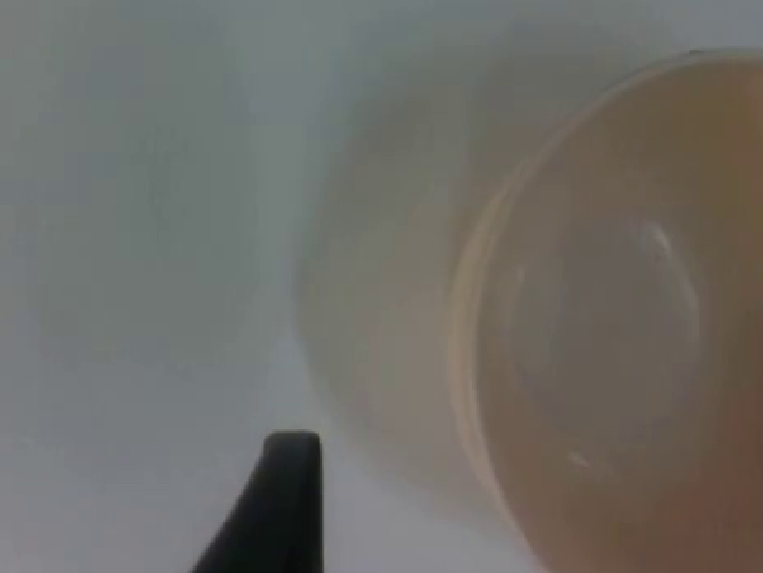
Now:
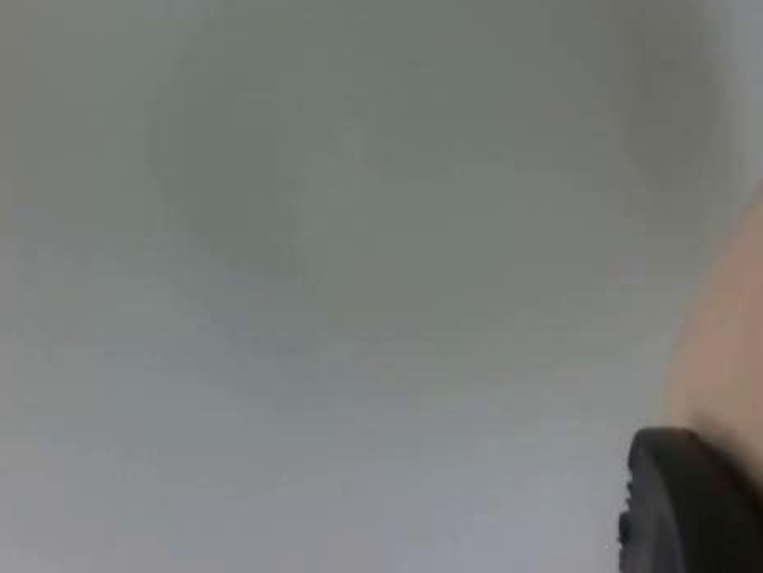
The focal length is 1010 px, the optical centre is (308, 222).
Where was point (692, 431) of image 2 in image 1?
on the gripper
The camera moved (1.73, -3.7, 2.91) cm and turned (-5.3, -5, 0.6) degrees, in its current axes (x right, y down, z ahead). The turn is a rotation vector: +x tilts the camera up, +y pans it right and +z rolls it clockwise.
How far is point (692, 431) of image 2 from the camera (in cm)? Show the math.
Match in image 1: it moves with the camera, so can't triangulate
Estimated depth ≈ 11.7 cm
